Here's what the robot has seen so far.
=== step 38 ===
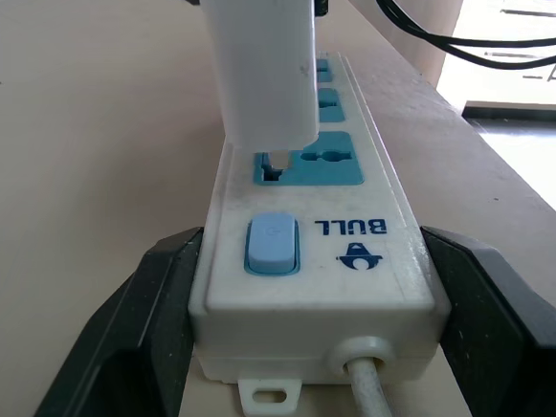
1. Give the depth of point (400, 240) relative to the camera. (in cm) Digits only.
9.3
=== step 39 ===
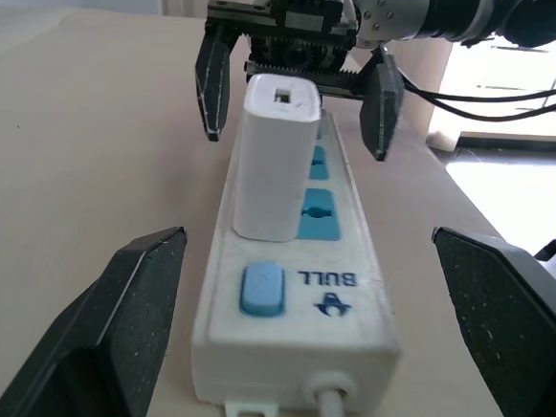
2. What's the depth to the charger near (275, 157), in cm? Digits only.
11.2
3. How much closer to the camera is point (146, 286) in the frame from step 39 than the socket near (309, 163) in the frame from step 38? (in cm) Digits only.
4.9
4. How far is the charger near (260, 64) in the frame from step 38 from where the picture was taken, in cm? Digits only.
7.6
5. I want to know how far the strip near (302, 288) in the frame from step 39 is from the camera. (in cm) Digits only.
11.4
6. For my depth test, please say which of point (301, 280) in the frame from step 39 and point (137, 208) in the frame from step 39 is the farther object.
point (137, 208) in the frame from step 39
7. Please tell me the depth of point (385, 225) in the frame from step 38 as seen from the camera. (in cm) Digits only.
9.7
